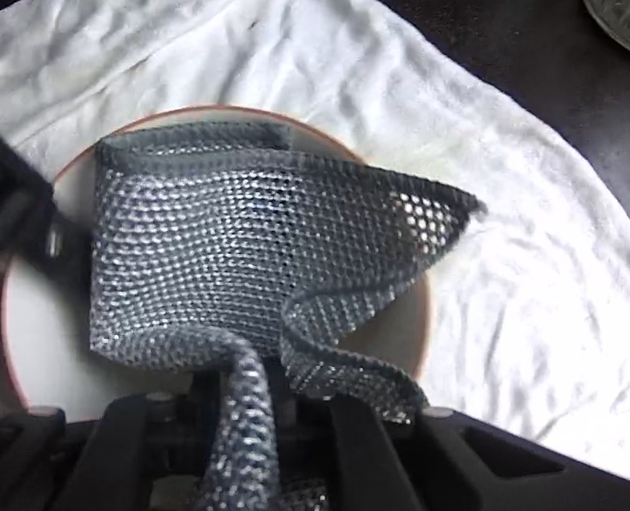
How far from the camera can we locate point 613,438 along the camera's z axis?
195mm

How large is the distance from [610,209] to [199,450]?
0.732ft

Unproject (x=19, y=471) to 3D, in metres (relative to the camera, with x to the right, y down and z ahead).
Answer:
(-0.040, 0.031, 0.062)

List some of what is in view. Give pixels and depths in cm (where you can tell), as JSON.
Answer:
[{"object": "bowl", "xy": [45, 312], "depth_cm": 12.5}, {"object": "mesh dishcloth", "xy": [225, 254]}, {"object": "cloth", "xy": [493, 239], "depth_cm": 22.0}]

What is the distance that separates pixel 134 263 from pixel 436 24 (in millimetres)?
219

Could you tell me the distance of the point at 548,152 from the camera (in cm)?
23.8

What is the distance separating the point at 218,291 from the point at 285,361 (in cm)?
2.5

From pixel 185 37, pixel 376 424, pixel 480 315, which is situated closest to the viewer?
pixel 376 424

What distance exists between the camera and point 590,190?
9.17 inches

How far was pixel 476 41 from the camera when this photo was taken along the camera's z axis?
0.873 ft

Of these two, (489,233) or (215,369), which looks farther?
(489,233)

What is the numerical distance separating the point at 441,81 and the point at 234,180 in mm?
155

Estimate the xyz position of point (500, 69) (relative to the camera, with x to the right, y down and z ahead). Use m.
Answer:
(0.100, -0.096, 0.261)

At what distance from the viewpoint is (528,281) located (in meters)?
0.215

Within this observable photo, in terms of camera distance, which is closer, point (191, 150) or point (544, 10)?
point (191, 150)

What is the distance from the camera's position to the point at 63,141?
21.0 cm

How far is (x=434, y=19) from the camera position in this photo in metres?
0.268

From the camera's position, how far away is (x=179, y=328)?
12.3cm
